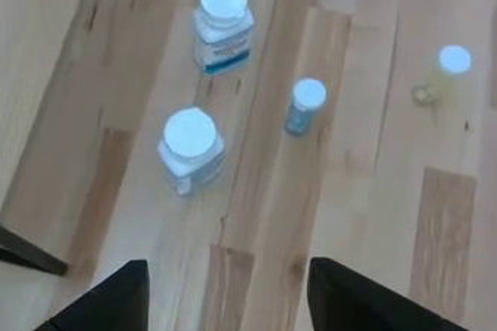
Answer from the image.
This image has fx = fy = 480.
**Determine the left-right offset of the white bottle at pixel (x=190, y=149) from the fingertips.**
0.6cm left

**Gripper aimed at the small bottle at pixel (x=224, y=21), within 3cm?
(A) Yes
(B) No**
(B) No

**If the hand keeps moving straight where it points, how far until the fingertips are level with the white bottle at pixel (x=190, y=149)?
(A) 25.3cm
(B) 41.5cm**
(A) 25.3cm

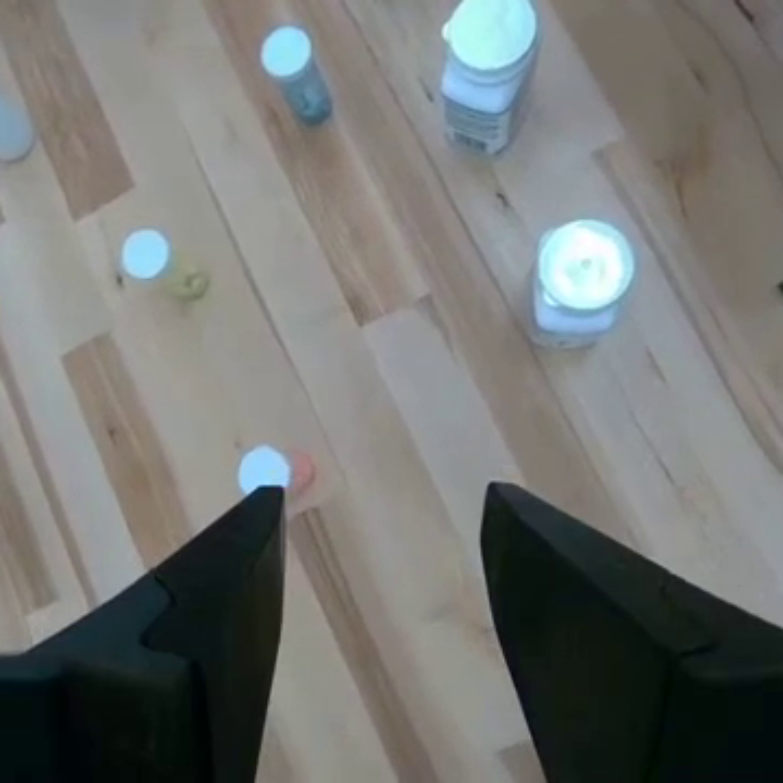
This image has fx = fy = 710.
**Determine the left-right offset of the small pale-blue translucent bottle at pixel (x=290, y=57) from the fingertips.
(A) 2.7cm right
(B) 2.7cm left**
(B) 2.7cm left

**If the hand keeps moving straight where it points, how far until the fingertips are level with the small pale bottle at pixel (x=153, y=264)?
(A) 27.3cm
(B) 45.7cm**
(A) 27.3cm

